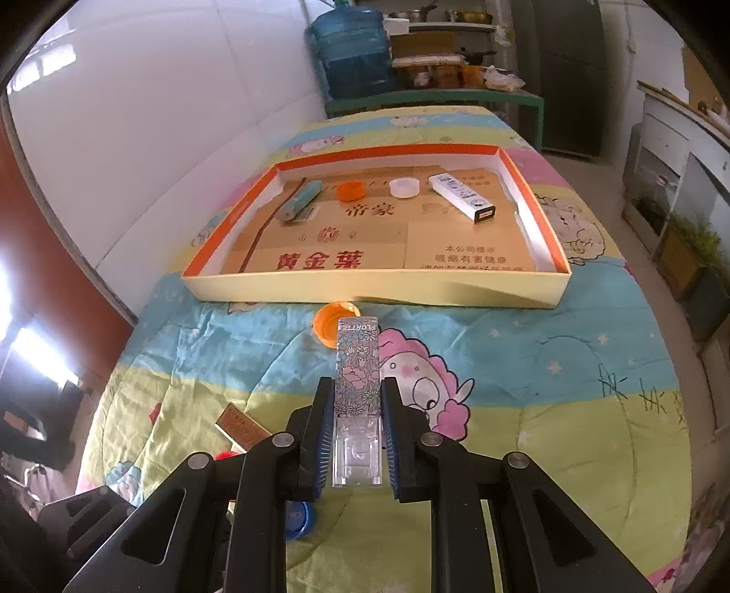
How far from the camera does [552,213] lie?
223 millimetres

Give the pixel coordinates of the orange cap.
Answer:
(326, 326)

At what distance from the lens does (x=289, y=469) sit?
71mm

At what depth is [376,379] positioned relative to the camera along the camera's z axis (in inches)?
4.79

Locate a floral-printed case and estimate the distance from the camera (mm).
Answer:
(357, 365), 127 mm

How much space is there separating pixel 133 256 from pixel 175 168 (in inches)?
5.59

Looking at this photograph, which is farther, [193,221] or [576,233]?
[193,221]

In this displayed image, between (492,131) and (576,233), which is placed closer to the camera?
(576,233)

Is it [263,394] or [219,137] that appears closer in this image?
[263,394]

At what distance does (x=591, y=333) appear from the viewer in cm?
14.2

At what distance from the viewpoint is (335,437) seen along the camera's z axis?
110mm

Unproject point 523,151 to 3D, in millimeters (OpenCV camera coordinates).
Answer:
(251, -248, 329)

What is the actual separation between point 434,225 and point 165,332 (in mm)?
267

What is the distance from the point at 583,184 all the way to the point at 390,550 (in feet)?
6.27

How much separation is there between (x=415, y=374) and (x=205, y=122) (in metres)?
0.48

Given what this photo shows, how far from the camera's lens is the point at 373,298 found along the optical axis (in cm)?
18.6

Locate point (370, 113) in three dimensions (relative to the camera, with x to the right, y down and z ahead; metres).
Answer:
(0.027, -0.519, 0.604)

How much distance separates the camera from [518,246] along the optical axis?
7.90 inches

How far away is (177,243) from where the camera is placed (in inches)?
12.44

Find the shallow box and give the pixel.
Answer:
(379, 285)
